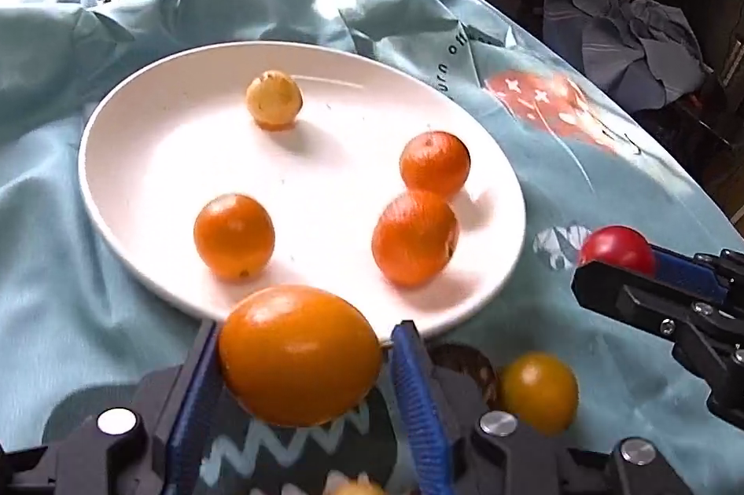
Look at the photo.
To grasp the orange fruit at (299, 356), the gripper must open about 3.6 cm.
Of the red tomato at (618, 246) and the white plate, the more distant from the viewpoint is the white plate.
